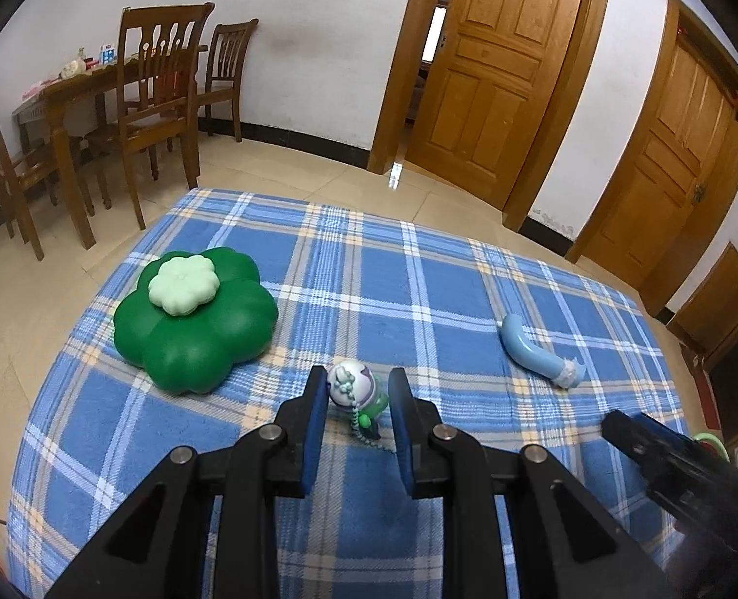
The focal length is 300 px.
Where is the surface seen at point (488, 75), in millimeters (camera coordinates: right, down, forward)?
(725, -1341, 1327)

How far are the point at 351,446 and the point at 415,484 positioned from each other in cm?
7.5

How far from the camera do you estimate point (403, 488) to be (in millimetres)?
118

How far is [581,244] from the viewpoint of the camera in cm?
147.7

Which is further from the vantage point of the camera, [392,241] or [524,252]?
[524,252]

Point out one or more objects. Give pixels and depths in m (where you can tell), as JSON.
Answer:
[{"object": "blue plaid cloth", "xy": [365, 288], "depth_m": 0.203}, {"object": "pale lid", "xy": [184, 285], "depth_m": 0.125}, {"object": "dining table", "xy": [97, 80]}, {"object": "bead chain", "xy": [357, 390]}, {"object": "light blue curved toy", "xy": [528, 355], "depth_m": 0.175}]

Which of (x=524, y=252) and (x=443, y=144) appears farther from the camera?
(x=443, y=144)

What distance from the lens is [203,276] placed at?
0.132 meters

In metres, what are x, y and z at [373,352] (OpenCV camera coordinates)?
(0.003, 0.030, 0.169)

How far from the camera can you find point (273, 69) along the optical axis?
4.653 ft

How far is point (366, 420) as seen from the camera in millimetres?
117

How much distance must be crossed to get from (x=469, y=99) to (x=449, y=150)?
0.391 meters

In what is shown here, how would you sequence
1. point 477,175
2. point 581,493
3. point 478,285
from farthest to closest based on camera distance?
point 477,175, point 478,285, point 581,493

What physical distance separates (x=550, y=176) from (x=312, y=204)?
159.7 centimetres

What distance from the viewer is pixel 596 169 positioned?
3.818 feet

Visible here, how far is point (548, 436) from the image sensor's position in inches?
5.81

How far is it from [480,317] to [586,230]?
1.764 meters

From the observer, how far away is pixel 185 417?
11.7 cm
